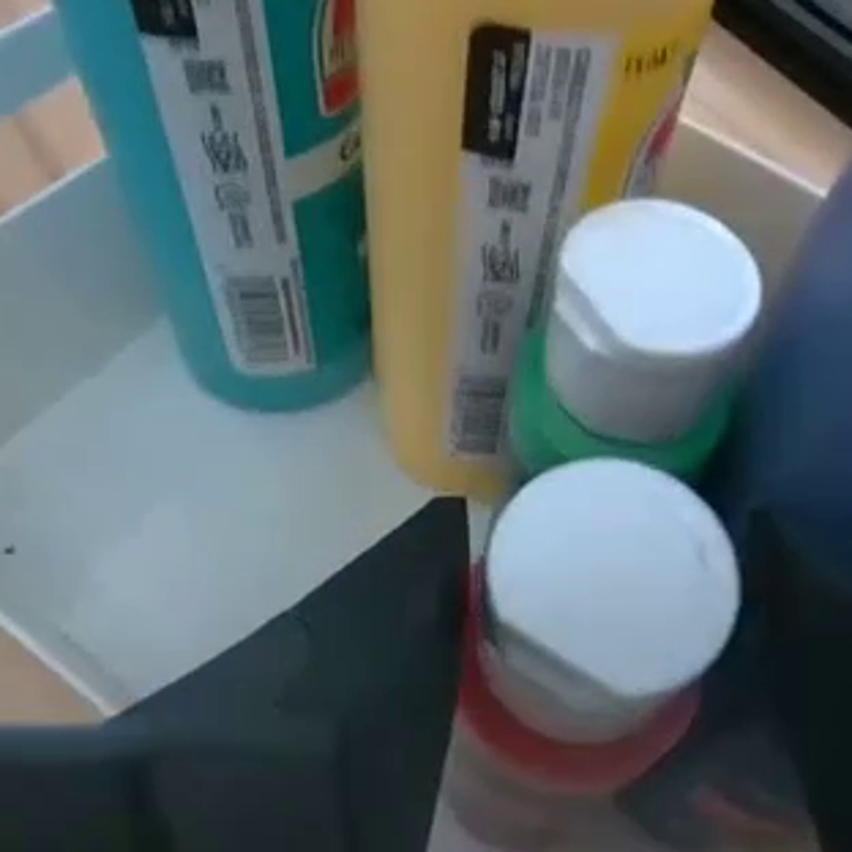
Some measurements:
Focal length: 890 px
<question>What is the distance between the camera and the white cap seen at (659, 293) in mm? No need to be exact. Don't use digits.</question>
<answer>one hundred fourteen millimetres</answer>
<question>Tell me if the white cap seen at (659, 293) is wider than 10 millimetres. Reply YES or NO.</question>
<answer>YES</answer>
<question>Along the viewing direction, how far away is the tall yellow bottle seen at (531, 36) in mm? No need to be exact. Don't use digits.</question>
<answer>one hundred eight millimetres</answer>
